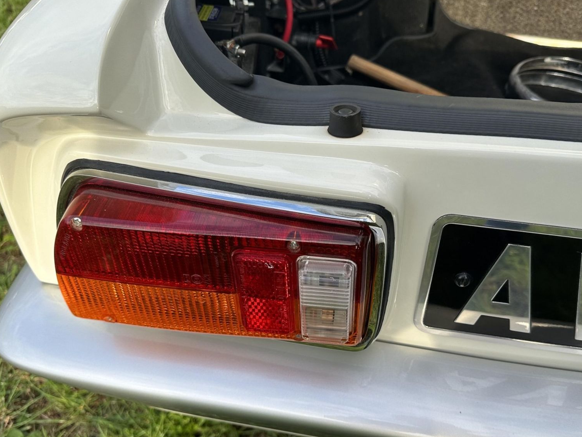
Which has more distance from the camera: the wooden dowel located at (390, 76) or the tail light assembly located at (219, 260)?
wooden dowel
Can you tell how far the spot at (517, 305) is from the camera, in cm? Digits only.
63
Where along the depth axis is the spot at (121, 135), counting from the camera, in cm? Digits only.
61
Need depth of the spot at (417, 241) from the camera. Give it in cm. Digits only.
61
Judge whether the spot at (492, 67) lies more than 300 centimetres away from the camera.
No
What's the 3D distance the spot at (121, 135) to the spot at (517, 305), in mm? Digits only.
338
